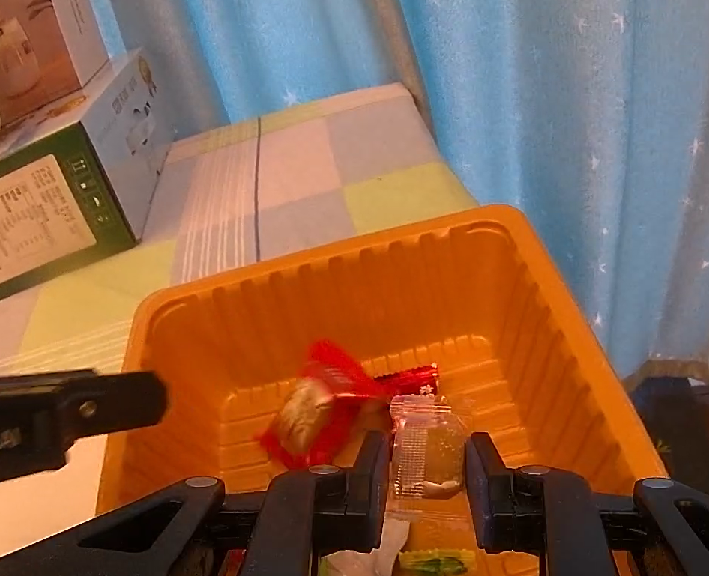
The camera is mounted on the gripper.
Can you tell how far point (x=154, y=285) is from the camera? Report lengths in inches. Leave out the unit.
17
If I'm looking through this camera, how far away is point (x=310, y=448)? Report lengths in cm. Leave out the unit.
26
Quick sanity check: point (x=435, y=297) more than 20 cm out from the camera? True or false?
True.
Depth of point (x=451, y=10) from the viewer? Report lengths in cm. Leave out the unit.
62
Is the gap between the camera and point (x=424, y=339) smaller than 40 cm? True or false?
True.
